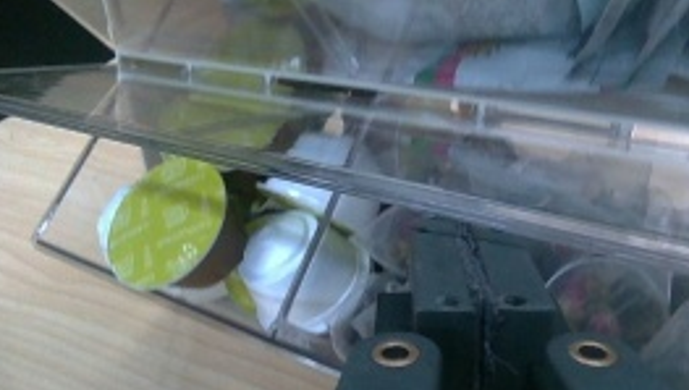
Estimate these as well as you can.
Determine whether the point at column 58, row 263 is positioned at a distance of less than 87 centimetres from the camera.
yes

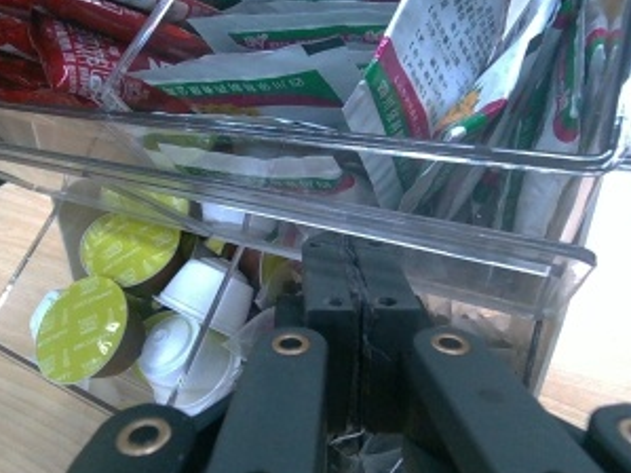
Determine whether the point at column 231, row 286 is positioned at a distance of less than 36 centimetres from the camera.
yes

